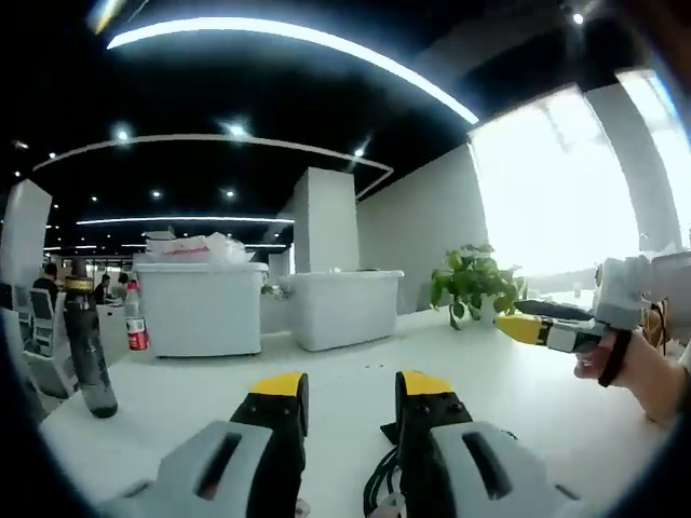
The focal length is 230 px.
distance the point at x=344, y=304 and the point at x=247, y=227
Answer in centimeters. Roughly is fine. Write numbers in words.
four hundred eighty-four centimetres
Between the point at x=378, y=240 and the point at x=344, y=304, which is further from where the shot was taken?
the point at x=378, y=240
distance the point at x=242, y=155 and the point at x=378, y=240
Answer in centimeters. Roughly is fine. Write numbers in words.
two hundred fifty-seven centimetres
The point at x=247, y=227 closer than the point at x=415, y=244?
no
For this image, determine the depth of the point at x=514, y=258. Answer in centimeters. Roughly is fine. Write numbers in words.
one hundred eighty-eight centimetres
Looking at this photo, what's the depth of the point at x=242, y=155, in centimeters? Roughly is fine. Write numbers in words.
two hundred sixty-eight centimetres
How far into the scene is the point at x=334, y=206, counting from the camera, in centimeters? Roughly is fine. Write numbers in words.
three hundred one centimetres
